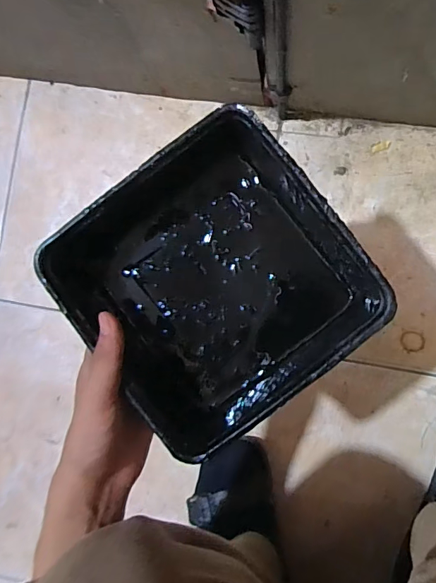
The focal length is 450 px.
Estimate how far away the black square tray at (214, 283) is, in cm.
35.9
